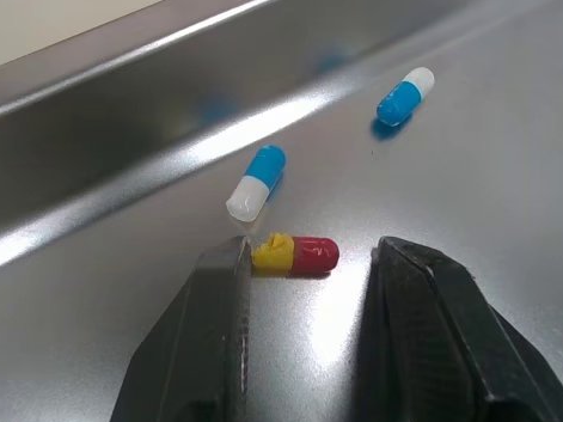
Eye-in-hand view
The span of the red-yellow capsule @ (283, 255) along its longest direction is 19mm.
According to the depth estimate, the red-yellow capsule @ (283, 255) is 104mm from the camera.
